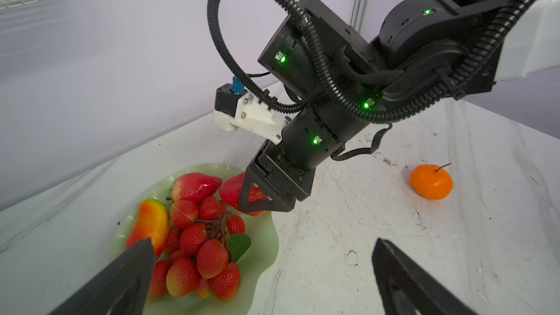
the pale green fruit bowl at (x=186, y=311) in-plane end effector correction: Left: 9 cm, down: 22 cm
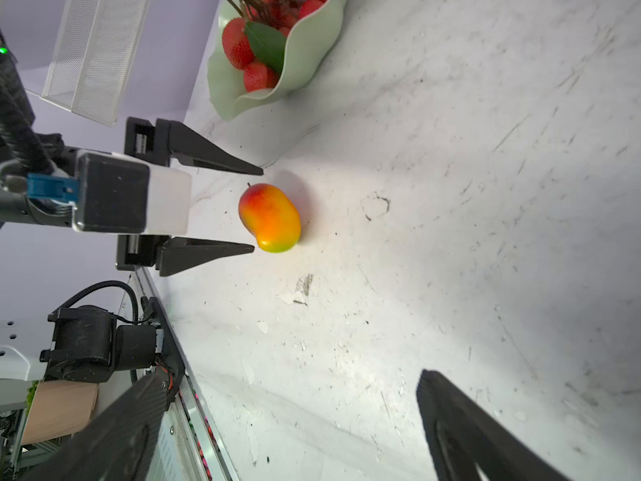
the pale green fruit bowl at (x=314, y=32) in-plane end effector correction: Right: 3 cm, up: 12 cm
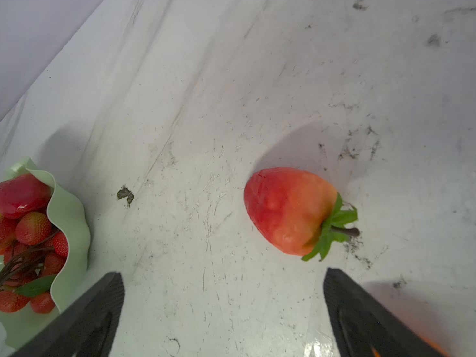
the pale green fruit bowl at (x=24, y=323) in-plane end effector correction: Left: 26 cm, down: 23 cm
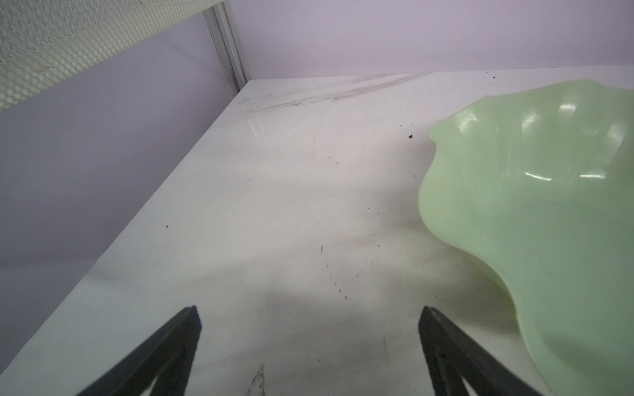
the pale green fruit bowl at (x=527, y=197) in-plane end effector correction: Right: 17 cm, up: 1 cm
